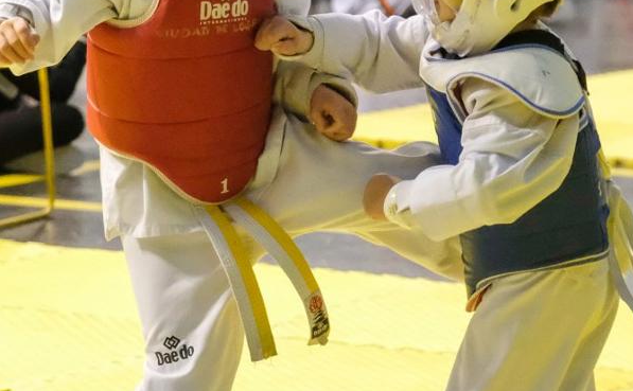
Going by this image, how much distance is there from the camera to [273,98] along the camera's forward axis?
13.2ft

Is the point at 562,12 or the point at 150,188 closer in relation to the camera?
the point at 150,188

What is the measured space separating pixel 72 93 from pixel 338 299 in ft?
11.5

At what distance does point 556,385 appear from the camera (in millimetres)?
3549

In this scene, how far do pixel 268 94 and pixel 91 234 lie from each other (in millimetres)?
3386

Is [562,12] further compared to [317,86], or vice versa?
[562,12]

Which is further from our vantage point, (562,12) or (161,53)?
(562,12)

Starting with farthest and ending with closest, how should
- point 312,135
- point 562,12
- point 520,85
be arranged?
point 562,12 → point 312,135 → point 520,85

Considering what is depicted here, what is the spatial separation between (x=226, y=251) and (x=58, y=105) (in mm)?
4863

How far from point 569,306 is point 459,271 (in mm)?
447

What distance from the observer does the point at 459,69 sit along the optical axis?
11.3 feet

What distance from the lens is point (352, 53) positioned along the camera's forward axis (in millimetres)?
3898

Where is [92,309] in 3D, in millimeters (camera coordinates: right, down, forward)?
(-713, 365, 6213)

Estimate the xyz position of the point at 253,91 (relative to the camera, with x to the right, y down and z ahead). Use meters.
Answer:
(-0.13, -0.21, 3.91)

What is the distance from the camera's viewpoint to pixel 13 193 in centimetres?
796

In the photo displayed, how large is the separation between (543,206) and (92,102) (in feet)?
3.27

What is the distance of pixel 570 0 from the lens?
47.1ft

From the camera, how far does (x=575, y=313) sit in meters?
3.56

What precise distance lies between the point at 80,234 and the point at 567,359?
3944mm

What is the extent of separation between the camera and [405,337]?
5.87 metres

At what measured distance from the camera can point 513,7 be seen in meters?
3.43

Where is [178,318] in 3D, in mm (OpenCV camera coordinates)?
(-263, 235, 3725)

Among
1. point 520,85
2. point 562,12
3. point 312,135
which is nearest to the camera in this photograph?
point 520,85
